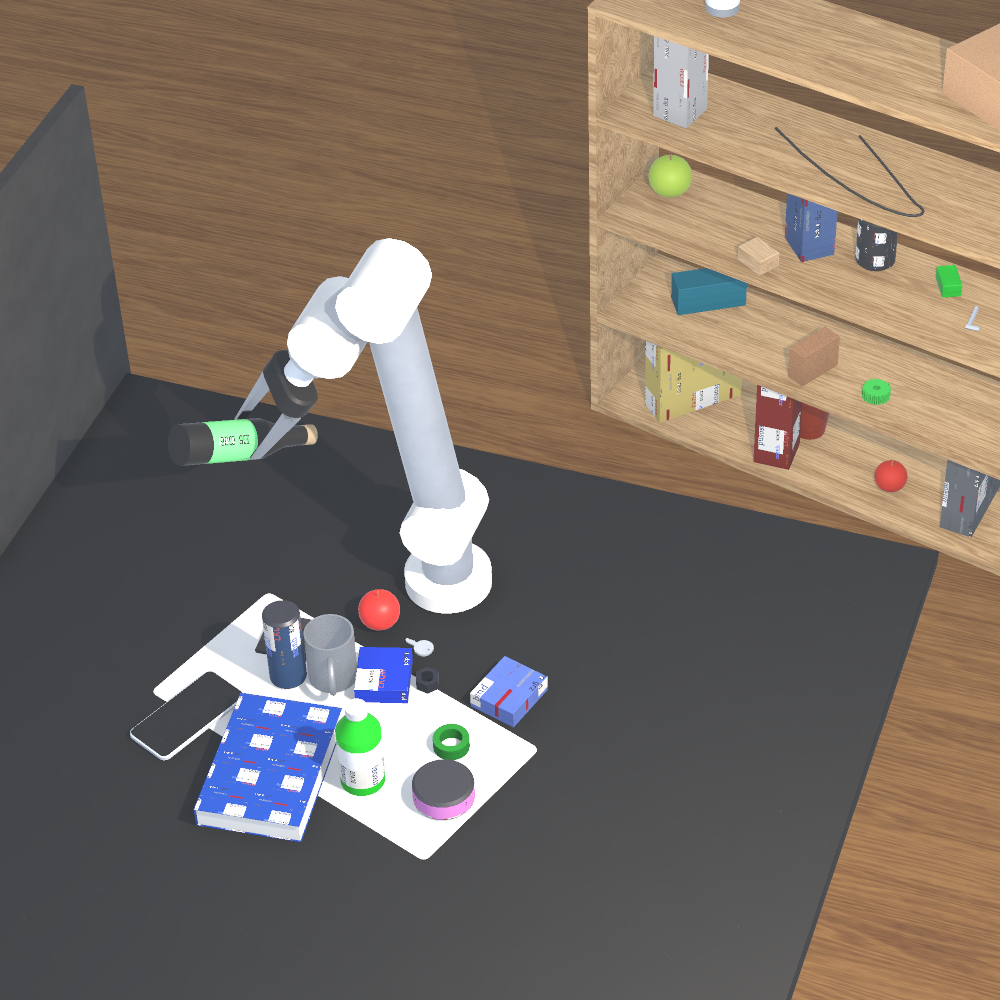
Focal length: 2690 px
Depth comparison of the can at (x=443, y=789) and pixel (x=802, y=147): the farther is pixel (x=802, y=147).
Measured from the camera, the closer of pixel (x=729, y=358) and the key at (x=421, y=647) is the key at (x=421, y=647).
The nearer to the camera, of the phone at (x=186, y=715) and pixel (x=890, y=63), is the phone at (x=186, y=715).
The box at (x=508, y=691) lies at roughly 3.77 m from the camera.
